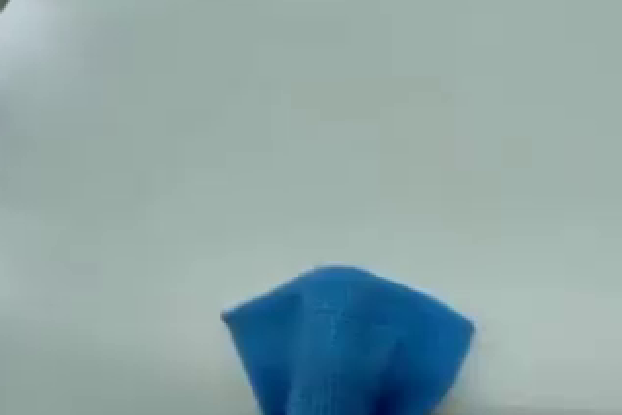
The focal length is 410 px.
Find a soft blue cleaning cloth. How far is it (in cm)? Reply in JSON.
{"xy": [349, 357], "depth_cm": 10.1}
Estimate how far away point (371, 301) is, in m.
0.11
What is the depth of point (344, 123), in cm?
16.8
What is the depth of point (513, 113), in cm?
14.5
